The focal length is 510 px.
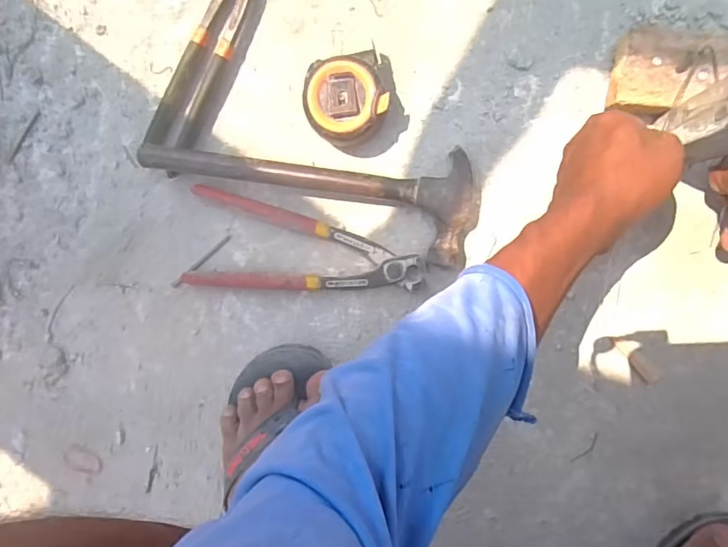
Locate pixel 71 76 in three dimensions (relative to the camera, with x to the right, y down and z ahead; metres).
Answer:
(-0.275, -0.185, 0.481)

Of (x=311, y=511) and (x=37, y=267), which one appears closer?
(x=311, y=511)

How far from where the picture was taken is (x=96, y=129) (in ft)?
1.578

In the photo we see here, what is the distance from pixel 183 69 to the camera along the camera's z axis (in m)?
0.449

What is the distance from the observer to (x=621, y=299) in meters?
0.427

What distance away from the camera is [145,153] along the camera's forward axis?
43.7 cm

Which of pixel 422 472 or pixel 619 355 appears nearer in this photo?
pixel 422 472

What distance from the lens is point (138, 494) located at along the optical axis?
1.649 feet

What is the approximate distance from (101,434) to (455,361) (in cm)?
42.2

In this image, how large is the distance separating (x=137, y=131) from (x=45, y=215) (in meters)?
0.127

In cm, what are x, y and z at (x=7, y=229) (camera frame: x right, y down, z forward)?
(-35.0, -4.3, 50.2)

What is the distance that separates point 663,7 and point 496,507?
434 mm

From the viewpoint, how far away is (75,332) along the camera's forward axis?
50.4 centimetres

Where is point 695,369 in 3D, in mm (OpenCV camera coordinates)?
(274, 79, 424)

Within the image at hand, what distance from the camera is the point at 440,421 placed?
0.232 meters

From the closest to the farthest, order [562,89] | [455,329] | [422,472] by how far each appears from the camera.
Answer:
1. [422,472]
2. [455,329]
3. [562,89]

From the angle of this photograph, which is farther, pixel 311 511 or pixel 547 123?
pixel 547 123

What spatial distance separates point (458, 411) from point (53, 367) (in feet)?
1.455

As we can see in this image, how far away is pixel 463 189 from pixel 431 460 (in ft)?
0.799

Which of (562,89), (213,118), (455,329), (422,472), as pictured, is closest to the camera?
(422,472)

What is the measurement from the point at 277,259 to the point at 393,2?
242 mm

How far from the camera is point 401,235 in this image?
1.475 ft

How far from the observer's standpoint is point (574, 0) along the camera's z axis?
410mm
